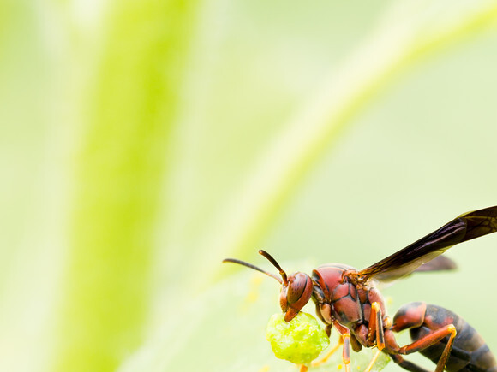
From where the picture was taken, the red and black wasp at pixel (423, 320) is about 12.4cm away.
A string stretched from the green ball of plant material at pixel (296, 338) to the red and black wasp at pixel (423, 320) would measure 3.1cm.
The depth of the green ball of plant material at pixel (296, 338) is 9.6cm.
